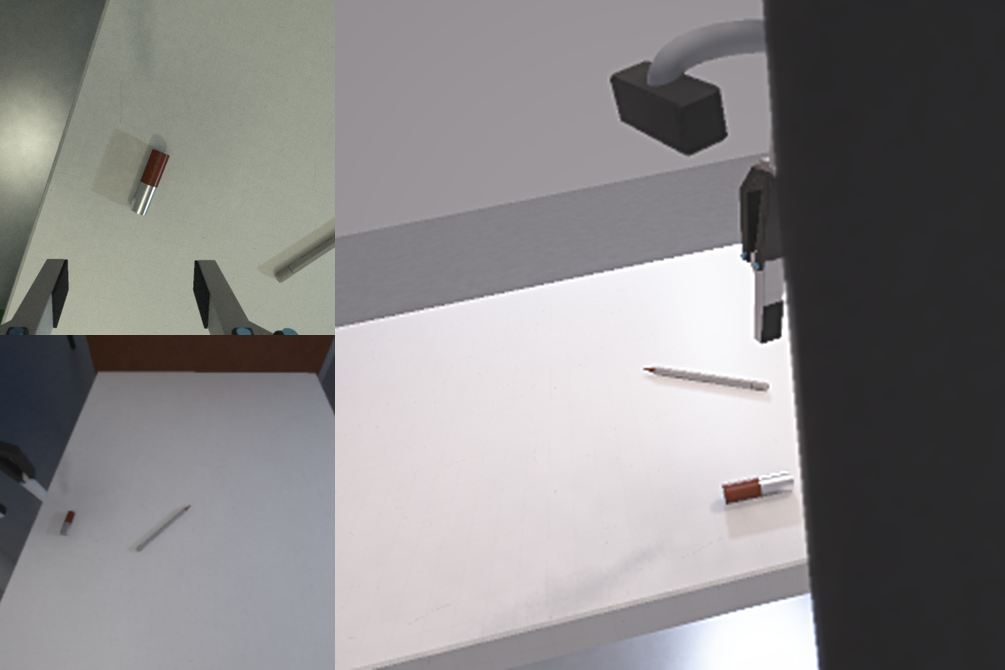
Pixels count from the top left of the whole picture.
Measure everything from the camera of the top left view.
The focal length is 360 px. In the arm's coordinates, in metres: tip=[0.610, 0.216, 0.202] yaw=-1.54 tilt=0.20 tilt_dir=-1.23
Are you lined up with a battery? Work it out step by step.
Battery: at (149, 182)
Spot straight below the gripper: (104, 210)
Gap right in the image ≈ 0.033 m
Gap up in the image ≈ 0.024 m
Image right, in the arm's axes = (cos(yaw), sin(yaw)) = (cos(-1.54), sin(-1.54)) = (0.031, -1.000)
Image up, in the arm's axes = (-sin(yaw), cos(yaw)) = (1.000, 0.031)
Move = gap right × image right + gap up × image up = 0.033 × (0.031, -1.000) + 0.024 × (1.000, 0.031) = (0.025, -0.032) m
Goal = tip + move = (0.610, 0.216) + (0.025, -0.032) = (0.635, 0.184) m
Length of the move = √(0.025² + (-0.032)²) = 0.041 m
Lined up (within 0.02 m)? 0.041 ≥ 0.02, so no
